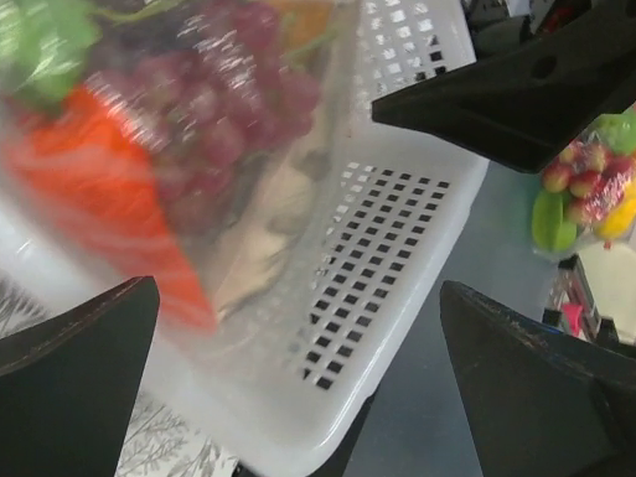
What distance separates the spot at (568, 374) from the spot at (156, 368)? [mm] A rough figure will do. Reply in plain English.
The Euclidean distance from the spot at (568, 374) to the spot at (156, 368) measures 132 mm.
How far is the spot at (568, 374) from where the picture was taken? [mm] A rough figure will do. Reply in plain English.
The distance from the camera to the spot at (568, 374) is 81 mm.
How far does the camera sit from the spot at (461, 416)? [mm] A rough figure will do. Reply in plain English.
Along the camera's viewing axis, the spot at (461, 416) is 599 mm out.
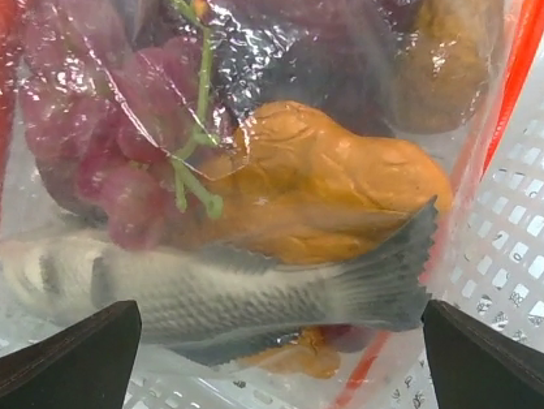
What distance separates the spot at (294, 16) from the spot at (370, 80)? [mm] A rough figure will do. Reply in plain English.
The Euclidean distance from the spot at (294, 16) to the spot at (370, 80) measures 30 mm.
How far is the spot at (294, 16) from where the picture was taken? [mm] A rough figure will do. Reply in plain English.
The distance from the camera to the spot at (294, 16) is 160 mm.
How far does the camera sit from the spot at (415, 301)? [mm] A rough figure will do. Reply in plain English.
Along the camera's viewing axis, the spot at (415, 301) is 161 mm out.
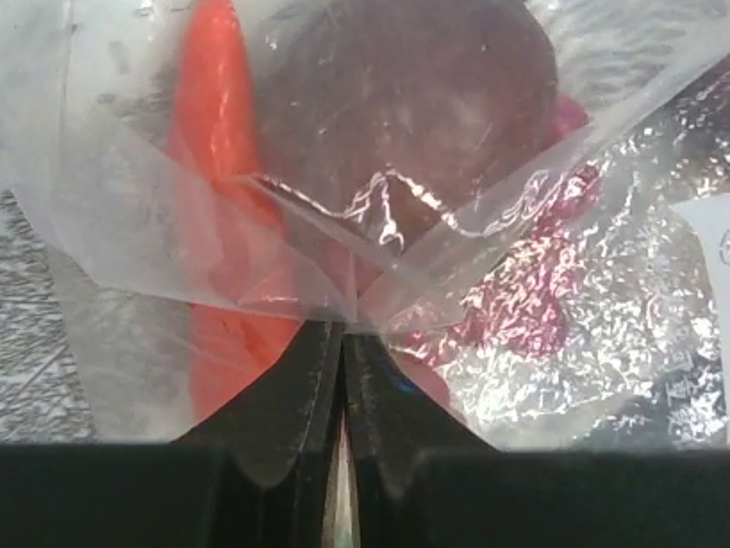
What distance separates the spot at (232, 304) from the spot at (298, 306)? [mm] A rough figure will do. Reply in plain English.
The Euclidean distance from the spot at (232, 304) to the spot at (298, 306) measures 17 mm.
How far is the spot at (232, 304) from where the picture was taken? [mm] A rough figure will do. Reply in plain English.
The distance from the camera to the spot at (232, 304) is 154 mm.
How far does the camera sit from the spot at (79, 395)? [mm] A rough figure will do. Reply in plain English.
Along the camera's viewing axis, the spot at (79, 395) is 203 mm out.
